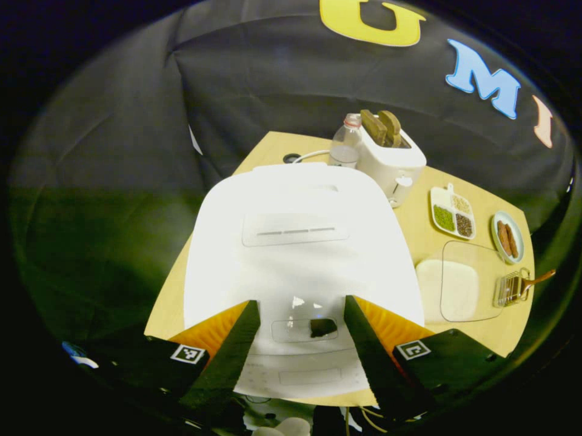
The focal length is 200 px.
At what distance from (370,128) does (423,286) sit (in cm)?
42.0

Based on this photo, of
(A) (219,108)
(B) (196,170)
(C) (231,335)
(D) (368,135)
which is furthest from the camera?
(B) (196,170)

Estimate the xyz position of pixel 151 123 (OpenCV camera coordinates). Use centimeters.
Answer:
(-51.9, -39.5, 49.6)

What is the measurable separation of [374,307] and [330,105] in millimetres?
661

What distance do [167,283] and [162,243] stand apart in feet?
1.689

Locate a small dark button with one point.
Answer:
[323, 327]

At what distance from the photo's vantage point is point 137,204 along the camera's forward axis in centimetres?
58.5

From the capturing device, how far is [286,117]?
619 mm

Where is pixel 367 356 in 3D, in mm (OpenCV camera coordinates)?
(42, 90, 77)

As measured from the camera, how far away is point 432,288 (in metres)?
0.318

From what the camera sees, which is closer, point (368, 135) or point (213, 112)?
point (368, 135)

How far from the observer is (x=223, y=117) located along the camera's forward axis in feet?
2.152

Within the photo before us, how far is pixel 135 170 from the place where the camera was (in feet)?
1.717

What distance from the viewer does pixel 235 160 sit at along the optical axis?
0.861 m

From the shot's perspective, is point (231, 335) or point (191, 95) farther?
point (191, 95)

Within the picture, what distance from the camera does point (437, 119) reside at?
448mm

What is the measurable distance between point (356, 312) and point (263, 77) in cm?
73.0

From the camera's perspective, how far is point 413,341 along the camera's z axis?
0.221 feet
